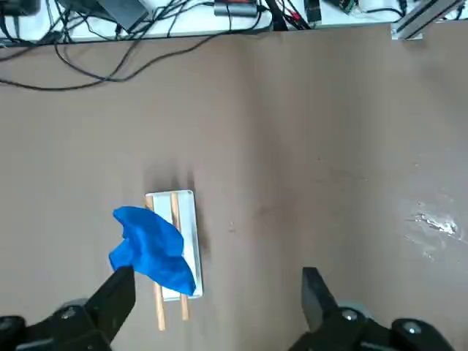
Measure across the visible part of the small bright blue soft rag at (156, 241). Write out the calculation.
Real size ~ 9.1 cm
Edge pixels: (145, 274), (164, 220)
Size in pixels = sqrt((164 - 145)**2 + (274 - 220)**2) = 57 px
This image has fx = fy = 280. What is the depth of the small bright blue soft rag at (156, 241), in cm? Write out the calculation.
Distance from the camera = focal length * real size / size in pixels = 280 * 9.1 / 57 = 44.7 cm
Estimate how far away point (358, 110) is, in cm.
65.5
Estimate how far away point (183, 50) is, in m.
0.635
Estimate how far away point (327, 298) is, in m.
0.108
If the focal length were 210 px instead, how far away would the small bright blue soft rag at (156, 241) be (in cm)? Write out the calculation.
Distance from the camera = focal length * real size / size in pixels = 210 * 9.1 / 57 = 33.5 cm
